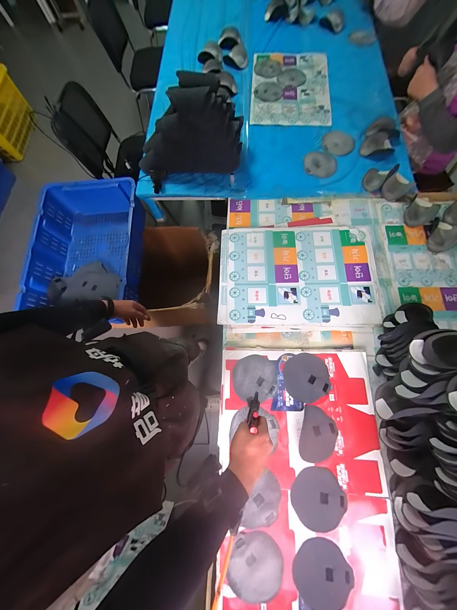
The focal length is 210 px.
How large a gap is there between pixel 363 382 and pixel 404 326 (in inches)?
8.30

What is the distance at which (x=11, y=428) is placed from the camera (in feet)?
0.601

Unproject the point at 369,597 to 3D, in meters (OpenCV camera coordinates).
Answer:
(0.370, 0.767, 0.540)

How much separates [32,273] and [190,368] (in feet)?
3.277

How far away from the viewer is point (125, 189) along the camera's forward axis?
98.8 cm

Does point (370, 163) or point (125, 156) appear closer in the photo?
point (370, 163)

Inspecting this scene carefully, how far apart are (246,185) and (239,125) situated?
0.205 meters

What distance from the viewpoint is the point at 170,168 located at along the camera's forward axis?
95.4 cm

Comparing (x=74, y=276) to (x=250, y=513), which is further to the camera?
(x=74, y=276)

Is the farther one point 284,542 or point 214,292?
point 214,292

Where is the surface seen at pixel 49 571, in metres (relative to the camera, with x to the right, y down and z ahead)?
(-0.145, 0.216, 0.167)

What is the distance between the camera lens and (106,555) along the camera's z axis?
0.280 m

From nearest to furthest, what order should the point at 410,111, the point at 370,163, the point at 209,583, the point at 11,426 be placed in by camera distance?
1. the point at 11,426
2. the point at 209,583
3. the point at 370,163
4. the point at 410,111

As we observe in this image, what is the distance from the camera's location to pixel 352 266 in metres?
0.785

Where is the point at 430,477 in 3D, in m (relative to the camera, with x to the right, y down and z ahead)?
(0.499, 0.426, 0.508)

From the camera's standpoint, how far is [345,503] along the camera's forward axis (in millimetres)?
584

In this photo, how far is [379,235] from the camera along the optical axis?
0.830 m

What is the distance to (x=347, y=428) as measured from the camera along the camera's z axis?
2.087ft

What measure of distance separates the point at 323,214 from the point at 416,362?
63.5 cm

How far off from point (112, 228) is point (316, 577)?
4.986 ft

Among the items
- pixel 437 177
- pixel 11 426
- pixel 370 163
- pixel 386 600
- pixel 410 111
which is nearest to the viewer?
pixel 11 426

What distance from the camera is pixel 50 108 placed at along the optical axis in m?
1.234

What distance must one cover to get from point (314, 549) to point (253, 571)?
7.03 inches
